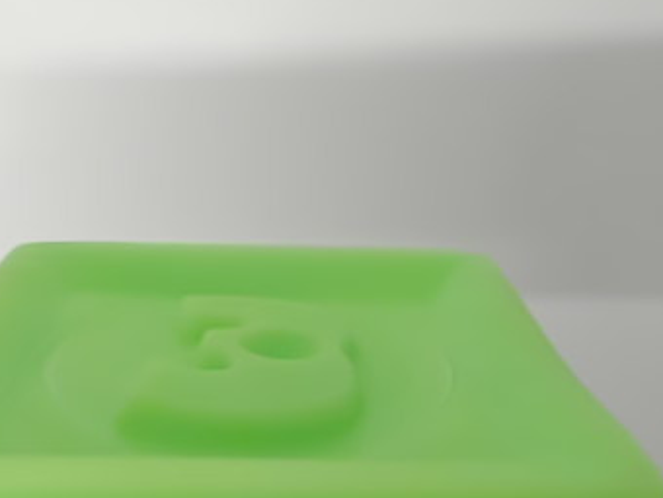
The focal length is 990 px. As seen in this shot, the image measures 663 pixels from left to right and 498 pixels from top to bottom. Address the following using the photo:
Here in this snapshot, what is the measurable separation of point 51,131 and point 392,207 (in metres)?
0.08

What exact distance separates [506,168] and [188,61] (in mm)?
76

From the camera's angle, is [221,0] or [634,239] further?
[634,239]

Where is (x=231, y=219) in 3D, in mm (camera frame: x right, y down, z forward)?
(-23, -7, 227)

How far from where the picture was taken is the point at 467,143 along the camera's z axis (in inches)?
8.91

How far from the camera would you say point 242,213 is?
0.23 m

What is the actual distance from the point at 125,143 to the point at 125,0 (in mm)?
31

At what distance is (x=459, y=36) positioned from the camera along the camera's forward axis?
0.22 m

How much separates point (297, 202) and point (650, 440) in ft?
0.35

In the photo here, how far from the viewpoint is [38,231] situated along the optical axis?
22.6 centimetres

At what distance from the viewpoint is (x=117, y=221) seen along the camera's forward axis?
0.741 feet

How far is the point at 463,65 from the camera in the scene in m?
0.22

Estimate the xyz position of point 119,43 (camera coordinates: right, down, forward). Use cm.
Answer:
(-4.6, -4.5, 21.5)

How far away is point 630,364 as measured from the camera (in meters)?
0.24

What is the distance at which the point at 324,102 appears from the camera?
0.22 metres

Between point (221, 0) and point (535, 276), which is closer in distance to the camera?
point (221, 0)

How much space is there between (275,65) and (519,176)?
0.06 metres

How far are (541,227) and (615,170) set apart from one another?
0.067 feet

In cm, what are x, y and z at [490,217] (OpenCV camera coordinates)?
(3.7, -0.7, 23.1)

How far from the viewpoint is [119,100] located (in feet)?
0.72
